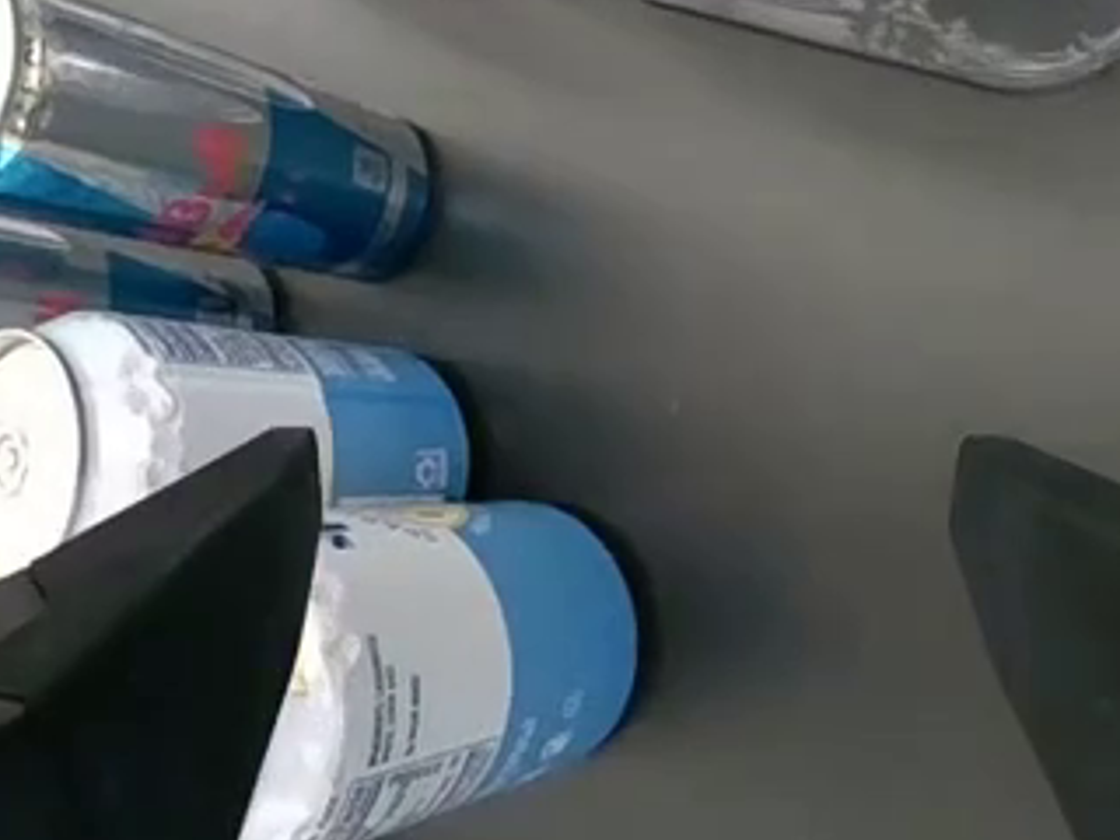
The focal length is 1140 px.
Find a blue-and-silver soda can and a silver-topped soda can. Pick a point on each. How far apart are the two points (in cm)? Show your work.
Blue-and-silver soda can: at (96, 404), depth ≈ 23.0 cm
Silver-topped soda can: at (64, 117), depth ≈ 24.3 cm
Gap in the image plane ≈ 6.1 cm
Depth gap = 24.3 - 23.0 = 1.3 cm
Total distance = √(gap in the image plane² + depth gap²) = √(6.1² + 1.3²) = 6.2 cm
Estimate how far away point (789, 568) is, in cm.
26.1
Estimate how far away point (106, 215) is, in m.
0.263
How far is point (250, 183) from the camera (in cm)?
28.4
